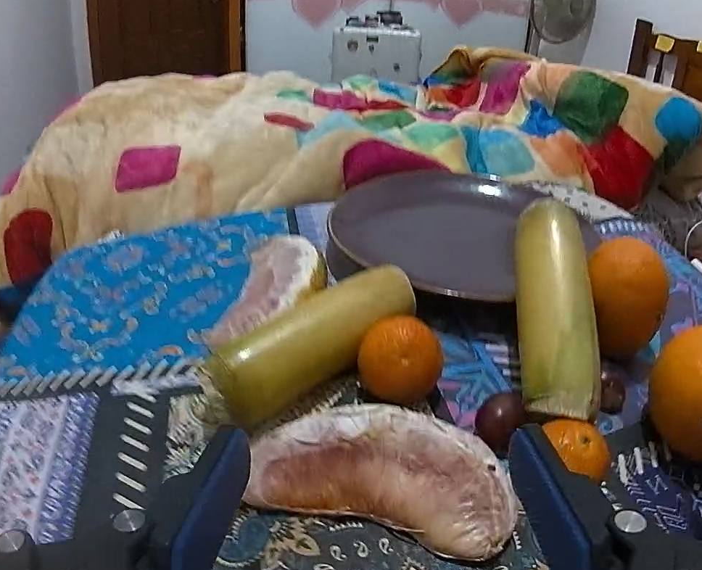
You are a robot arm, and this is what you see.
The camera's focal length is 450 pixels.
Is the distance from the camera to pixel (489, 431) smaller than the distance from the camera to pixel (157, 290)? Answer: Yes.
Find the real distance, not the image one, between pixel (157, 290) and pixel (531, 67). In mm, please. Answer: Pixel (157, 290) and pixel (531, 67) sit about 881 mm from each other.
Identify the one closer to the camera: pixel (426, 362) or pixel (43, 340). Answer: Looking at pixel (426, 362) and pixel (43, 340), what sits nearer the lens is pixel (426, 362).
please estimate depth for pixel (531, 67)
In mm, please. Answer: In this image, the depth of pixel (531, 67) is roughly 817 mm.
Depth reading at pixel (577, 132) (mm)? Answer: Along the camera's viewing axis, pixel (577, 132) is 708 mm out.
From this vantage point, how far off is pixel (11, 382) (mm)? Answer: In camera coordinates, pixel (11, 382) has a depth of 196 mm.
